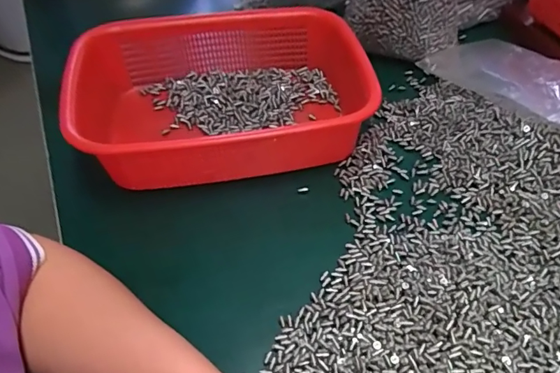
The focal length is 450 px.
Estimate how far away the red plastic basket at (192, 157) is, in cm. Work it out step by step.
Endpoints: (58, 117), (380, 87)
True size ≈ 33.8 cm
Size in pixels = √((380 - 58)² + (117 - 87)²) = 323 px
Depth = focal length × true size / size in pixels = 450 × 33.8 / 323 = 47.1 cm
